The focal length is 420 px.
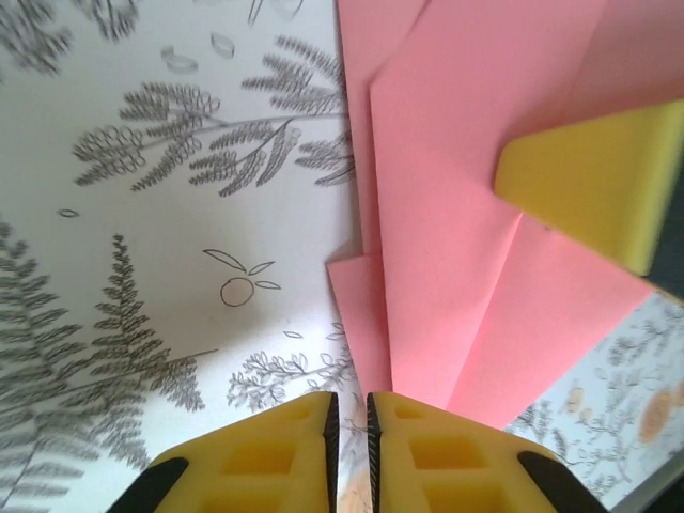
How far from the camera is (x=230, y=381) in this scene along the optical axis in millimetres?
112

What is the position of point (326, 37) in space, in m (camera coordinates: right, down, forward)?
(-0.005, -0.055, 0.105)

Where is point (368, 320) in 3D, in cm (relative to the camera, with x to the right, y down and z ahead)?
(0.7, 1.9, 12.5)

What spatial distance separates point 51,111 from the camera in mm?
80

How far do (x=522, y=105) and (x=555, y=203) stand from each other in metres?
0.037

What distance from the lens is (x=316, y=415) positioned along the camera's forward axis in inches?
3.03

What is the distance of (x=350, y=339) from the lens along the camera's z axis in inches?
4.97

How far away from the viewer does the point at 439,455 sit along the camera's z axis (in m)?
0.070

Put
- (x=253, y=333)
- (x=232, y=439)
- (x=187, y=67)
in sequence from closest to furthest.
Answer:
(x=232, y=439), (x=187, y=67), (x=253, y=333)

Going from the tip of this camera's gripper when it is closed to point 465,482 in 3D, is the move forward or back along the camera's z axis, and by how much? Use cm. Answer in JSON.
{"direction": "back", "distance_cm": 3.7}

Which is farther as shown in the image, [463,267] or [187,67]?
[463,267]

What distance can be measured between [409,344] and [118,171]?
0.089 m

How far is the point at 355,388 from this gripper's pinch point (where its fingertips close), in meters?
0.042

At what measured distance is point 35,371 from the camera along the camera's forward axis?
89mm

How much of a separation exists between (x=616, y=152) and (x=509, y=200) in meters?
0.027

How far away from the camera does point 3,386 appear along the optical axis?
86 millimetres

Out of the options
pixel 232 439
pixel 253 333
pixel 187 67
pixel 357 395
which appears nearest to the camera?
pixel 232 439

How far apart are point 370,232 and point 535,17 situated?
0.075m

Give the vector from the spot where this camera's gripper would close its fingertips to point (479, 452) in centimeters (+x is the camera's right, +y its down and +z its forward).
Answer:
(2.0, -0.3, -2.7)

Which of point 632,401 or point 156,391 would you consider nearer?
point 156,391

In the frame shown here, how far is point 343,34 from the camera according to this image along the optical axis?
10.6 cm

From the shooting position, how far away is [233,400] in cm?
11.4

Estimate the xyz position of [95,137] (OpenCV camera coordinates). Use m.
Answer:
(-0.052, -0.025, 0.085)

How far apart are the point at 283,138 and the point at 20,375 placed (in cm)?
7.9

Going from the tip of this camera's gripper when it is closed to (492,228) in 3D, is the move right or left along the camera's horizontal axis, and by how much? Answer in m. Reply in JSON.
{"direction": "right", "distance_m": 0.041}

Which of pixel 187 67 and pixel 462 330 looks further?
pixel 462 330

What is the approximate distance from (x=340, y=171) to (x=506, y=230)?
0.172ft
